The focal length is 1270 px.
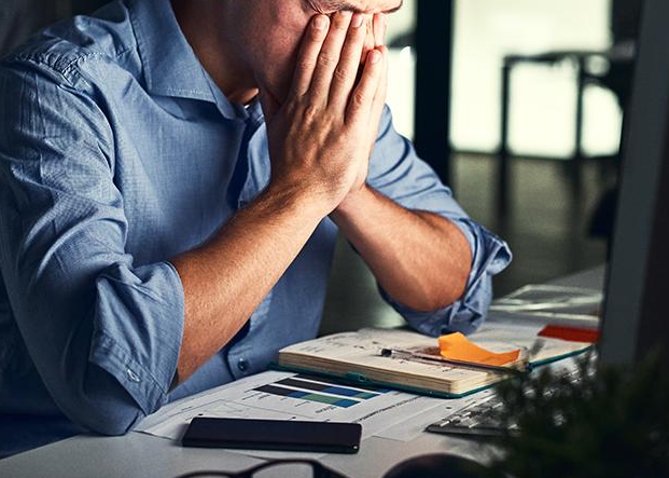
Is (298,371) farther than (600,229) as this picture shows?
No

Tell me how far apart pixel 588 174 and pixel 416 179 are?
8257 millimetres

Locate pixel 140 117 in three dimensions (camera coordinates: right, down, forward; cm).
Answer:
(-23, -14, 150)

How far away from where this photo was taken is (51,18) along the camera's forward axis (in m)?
6.15

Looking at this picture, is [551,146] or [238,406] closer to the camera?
[238,406]

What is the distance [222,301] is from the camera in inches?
51.2

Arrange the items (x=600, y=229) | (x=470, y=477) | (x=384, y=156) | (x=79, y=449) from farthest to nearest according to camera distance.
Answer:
(x=600, y=229) → (x=384, y=156) → (x=79, y=449) → (x=470, y=477)

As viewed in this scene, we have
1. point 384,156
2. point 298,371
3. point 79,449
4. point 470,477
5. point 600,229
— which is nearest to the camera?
point 470,477

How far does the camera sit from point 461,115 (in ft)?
35.9

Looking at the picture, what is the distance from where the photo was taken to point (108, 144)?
1.42m

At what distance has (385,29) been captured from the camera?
1542 mm

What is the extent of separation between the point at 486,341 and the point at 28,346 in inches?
22.8

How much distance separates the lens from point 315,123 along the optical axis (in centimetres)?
147

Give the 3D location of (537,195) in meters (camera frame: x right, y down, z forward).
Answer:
(1.36, -0.29, 8.71)

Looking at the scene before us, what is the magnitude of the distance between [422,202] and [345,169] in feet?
1.38

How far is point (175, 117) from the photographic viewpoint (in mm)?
1540

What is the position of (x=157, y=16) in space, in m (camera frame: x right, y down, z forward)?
(-0.22, -0.27, 1.55)

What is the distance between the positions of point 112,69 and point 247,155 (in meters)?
0.24

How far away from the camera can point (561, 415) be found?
0.81 metres

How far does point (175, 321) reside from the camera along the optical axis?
1.24 metres

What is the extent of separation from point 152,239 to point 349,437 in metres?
0.45

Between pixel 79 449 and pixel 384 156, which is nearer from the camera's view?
pixel 79 449

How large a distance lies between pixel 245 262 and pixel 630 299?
575 mm
